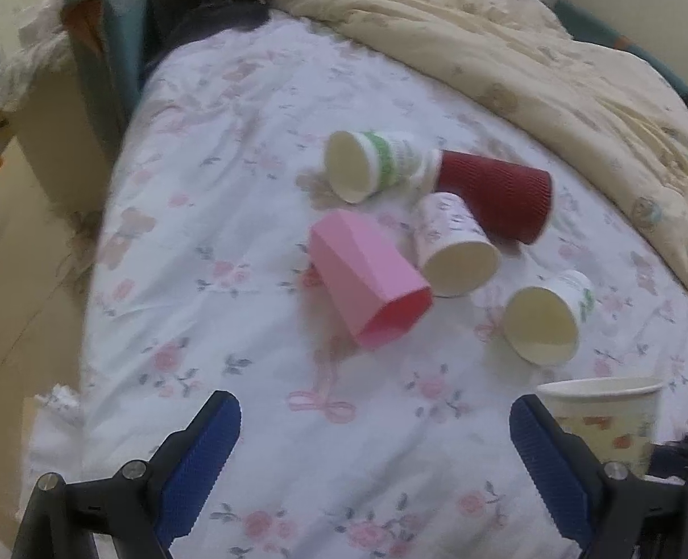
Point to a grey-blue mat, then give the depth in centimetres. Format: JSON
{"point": null, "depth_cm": null}
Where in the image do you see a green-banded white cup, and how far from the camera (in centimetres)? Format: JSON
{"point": [372, 162], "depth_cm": 30.2}
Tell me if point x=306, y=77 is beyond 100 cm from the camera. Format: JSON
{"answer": false}
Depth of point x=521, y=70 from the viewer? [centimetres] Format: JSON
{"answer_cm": 46.3}
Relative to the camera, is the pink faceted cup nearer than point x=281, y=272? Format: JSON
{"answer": true}
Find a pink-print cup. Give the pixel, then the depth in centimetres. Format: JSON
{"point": [455, 245], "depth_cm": 25.2}
